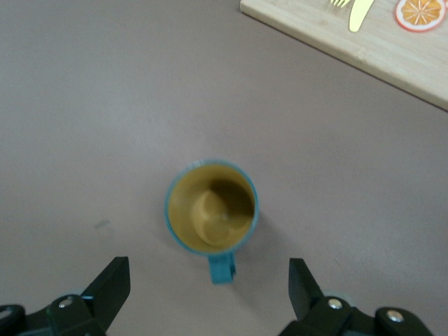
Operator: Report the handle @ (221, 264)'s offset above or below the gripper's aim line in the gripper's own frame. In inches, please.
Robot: Down by 1 inch.
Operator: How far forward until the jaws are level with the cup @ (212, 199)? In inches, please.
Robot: About 7 inches.
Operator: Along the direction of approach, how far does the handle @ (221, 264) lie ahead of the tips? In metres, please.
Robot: About 0.06 metres.
